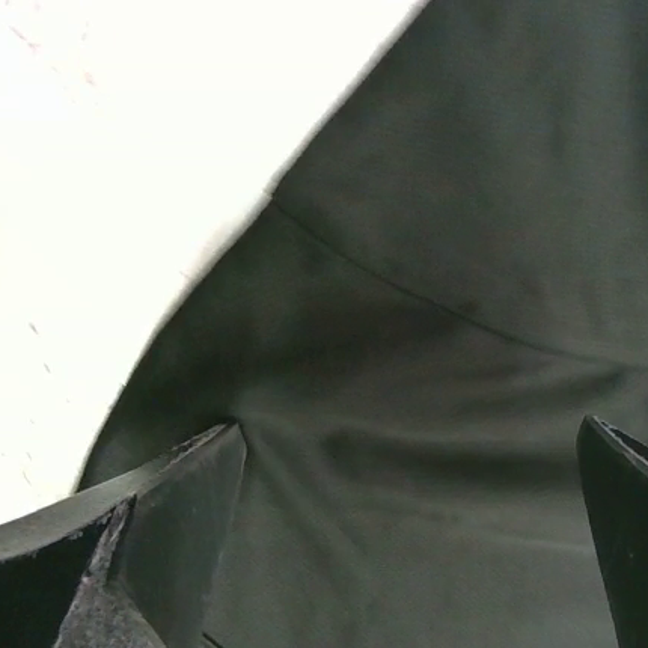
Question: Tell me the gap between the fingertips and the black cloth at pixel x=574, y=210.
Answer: Approx. 75mm

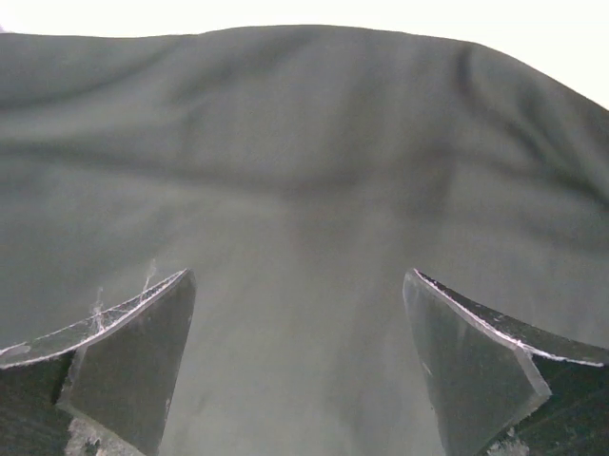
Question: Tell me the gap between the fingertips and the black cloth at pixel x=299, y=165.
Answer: Approx. 91mm

